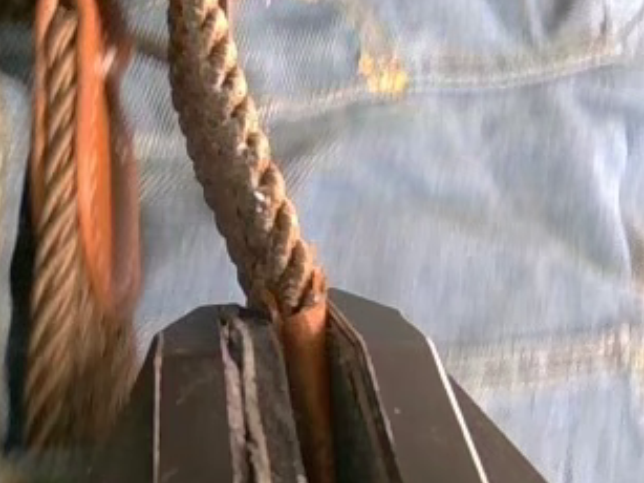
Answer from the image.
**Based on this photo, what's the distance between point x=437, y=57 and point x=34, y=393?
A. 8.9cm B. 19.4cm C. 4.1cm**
B. 19.4cm

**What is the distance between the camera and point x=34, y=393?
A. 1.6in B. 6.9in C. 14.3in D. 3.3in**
D. 3.3in

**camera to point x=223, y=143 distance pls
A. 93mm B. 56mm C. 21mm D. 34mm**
A. 93mm

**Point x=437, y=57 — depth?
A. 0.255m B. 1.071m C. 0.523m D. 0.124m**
A. 0.255m

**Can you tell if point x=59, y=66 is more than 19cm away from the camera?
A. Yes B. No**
B. No

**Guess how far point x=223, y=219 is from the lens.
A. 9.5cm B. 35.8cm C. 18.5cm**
A. 9.5cm

